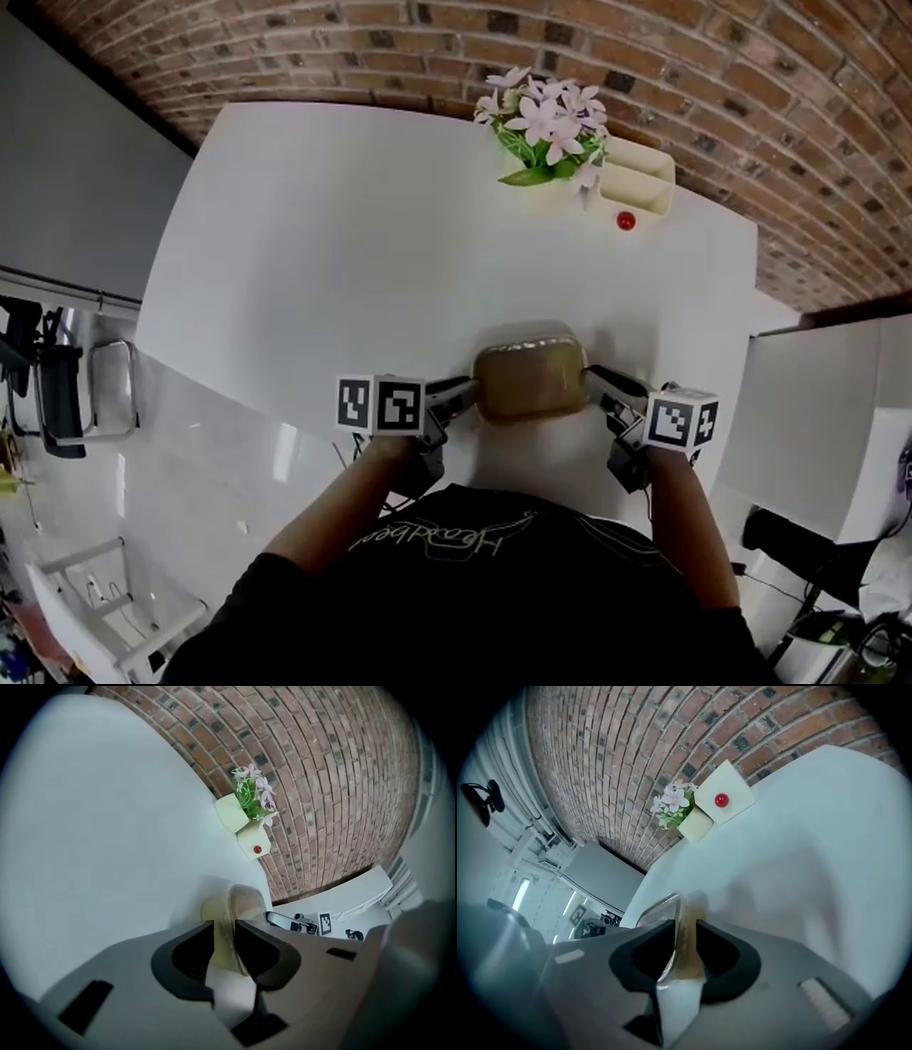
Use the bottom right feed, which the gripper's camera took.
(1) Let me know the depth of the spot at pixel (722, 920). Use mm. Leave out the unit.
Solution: 119
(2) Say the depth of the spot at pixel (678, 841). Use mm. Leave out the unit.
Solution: 628
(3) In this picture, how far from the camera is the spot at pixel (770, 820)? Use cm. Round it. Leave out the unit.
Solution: 13
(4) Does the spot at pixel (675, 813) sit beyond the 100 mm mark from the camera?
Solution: Yes
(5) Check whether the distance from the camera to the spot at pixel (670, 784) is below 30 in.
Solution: Yes
